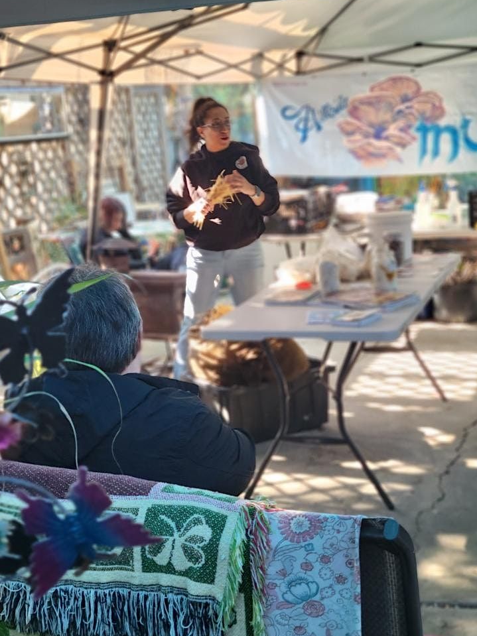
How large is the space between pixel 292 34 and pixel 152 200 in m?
6.82

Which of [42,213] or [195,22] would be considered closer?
[195,22]

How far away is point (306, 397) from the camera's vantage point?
432 cm

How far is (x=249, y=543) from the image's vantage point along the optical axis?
1312 millimetres

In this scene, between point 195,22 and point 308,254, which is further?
point 308,254

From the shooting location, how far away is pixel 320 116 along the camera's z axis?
5.81m

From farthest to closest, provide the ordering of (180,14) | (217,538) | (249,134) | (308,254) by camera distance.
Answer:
(249,134) > (308,254) > (180,14) > (217,538)

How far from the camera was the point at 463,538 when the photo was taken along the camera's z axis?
3.14 metres

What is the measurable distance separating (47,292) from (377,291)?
291 cm

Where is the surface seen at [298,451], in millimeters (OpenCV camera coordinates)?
(300, 671, 4235)

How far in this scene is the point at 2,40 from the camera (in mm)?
3009

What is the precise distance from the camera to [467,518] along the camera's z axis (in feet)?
10.8

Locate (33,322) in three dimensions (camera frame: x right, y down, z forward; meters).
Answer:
(-0.27, 0.01, 1.12)

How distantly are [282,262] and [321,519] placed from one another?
322 cm

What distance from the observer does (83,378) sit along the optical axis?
5.04ft

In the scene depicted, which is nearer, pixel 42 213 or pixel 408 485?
pixel 408 485

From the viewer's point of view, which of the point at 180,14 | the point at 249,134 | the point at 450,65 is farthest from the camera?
the point at 249,134

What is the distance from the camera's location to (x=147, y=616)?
134 centimetres

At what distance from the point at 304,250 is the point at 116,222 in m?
1.99

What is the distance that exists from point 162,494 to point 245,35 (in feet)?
11.4

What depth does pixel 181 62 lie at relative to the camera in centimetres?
489

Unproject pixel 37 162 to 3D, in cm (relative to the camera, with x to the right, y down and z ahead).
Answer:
(-214, -165, 895)

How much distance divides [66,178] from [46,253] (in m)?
1.71
